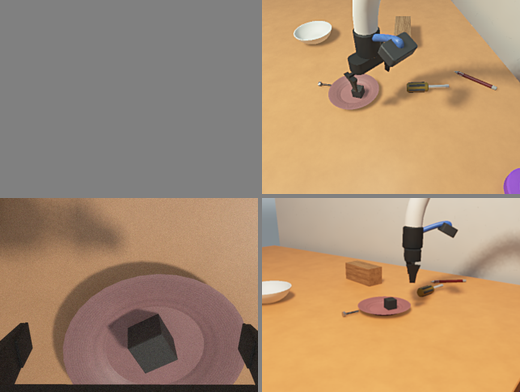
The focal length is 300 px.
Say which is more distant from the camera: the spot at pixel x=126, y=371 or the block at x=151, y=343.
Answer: spot at pixel x=126, y=371
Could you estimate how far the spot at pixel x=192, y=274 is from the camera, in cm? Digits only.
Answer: 21.6
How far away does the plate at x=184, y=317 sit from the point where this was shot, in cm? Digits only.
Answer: 22.8
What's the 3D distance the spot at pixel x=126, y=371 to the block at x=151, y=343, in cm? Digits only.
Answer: 5.8
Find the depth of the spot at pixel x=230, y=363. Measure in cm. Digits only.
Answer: 23.8
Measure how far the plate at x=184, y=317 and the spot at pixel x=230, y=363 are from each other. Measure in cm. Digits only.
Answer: 5.4
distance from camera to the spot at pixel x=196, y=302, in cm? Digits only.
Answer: 21.3
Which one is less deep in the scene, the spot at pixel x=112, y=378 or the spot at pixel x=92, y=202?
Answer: spot at pixel x=92, y=202
